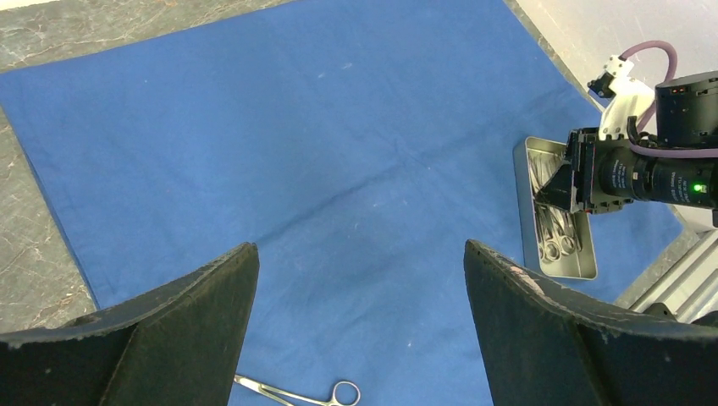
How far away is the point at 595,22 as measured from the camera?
61.1 cm

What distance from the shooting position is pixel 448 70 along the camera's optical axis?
1.828 ft

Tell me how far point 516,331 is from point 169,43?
1.685 feet

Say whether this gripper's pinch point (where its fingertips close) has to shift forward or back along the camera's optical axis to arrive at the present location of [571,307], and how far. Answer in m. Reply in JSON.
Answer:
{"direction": "back", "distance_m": 0.069}

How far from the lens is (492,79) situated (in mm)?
575

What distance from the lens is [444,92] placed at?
0.54 meters

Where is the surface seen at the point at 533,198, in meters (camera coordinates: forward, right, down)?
(0.502, 0.233, -0.008)

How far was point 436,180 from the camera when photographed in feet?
1.59

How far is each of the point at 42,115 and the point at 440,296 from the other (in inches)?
18.89

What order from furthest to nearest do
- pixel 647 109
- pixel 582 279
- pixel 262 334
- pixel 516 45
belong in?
1. pixel 516 45
2. pixel 582 279
3. pixel 647 109
4. pixel 262 334

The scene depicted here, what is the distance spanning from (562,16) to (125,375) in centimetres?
79.6

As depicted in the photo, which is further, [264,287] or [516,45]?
[516,45]

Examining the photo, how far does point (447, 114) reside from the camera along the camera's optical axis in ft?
1.73

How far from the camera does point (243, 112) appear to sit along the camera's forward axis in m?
0.45

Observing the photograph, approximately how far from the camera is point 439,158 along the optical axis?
19.57 inches

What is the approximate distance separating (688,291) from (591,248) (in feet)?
0.66

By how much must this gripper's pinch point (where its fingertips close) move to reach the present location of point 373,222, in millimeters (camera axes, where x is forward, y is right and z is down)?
(292, 13, 4)

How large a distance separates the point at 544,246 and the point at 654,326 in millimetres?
461

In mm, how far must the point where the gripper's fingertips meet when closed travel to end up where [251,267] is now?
43

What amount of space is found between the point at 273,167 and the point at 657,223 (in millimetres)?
582

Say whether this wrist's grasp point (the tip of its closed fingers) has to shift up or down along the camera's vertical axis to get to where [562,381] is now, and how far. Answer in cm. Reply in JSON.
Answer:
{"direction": "down", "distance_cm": 1.8}

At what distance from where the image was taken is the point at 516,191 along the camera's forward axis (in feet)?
1.68

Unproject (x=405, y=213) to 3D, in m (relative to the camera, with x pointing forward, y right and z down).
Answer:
(0.456, 0.050, 0.012)

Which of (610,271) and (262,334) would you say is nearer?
(262,334)

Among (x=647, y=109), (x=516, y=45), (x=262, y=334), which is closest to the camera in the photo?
(x=262, y=334)

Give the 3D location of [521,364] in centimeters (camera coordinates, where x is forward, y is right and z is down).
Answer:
(9.4, 4.1, 4.2)
